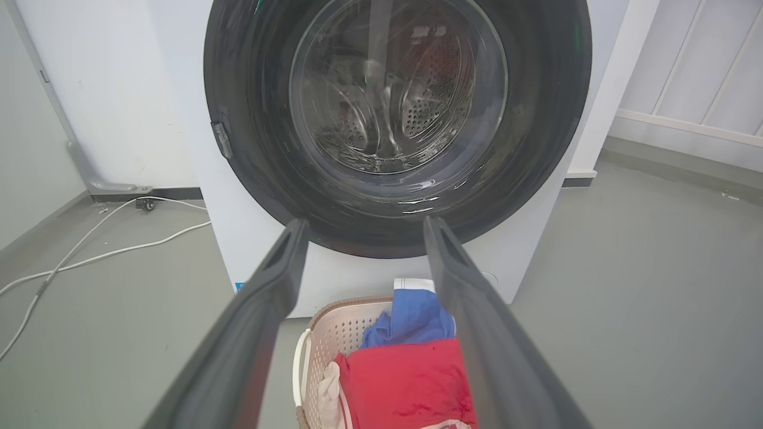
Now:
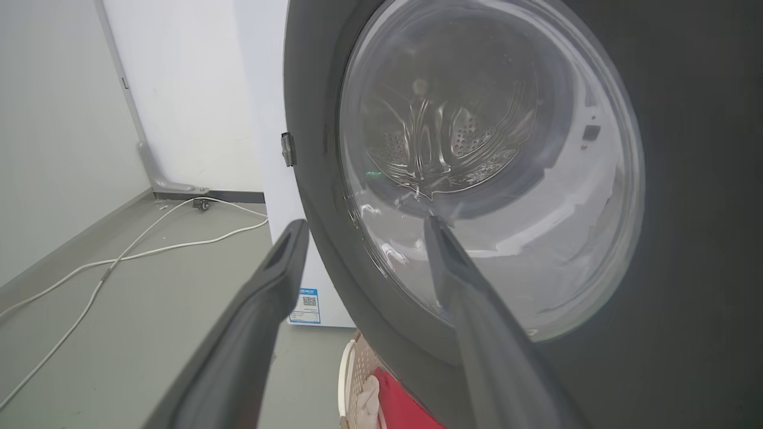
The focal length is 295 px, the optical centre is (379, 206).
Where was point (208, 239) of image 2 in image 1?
[155, 241]
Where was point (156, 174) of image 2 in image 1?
[91, 175]
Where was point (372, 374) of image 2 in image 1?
[333, 360]
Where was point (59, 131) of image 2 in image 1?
out of view
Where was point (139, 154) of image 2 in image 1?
[68, 153]
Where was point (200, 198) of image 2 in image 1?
[143, 198]
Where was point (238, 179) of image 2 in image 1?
[184, 174]
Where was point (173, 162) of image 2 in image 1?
[109, 161]
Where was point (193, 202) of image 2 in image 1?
[136, 203]
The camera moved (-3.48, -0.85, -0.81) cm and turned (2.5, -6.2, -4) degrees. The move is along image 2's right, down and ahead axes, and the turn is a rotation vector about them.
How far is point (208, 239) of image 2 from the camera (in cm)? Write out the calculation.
Match in image 1: (155, 241)
Lens distortion: small
Corrected for the turn = (155, 241) rotated by (-2.5, 6.2, 4) degrees = (199, 238)
Disparity in x = 199 - 208 = -9 px, too small to triangulate
Depth ≈ 98.4 cm
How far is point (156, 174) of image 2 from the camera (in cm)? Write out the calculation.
Match in image 1: (91, 175)
Lens distortion: too large to triangulate
Depth ≈ 113.0 cm
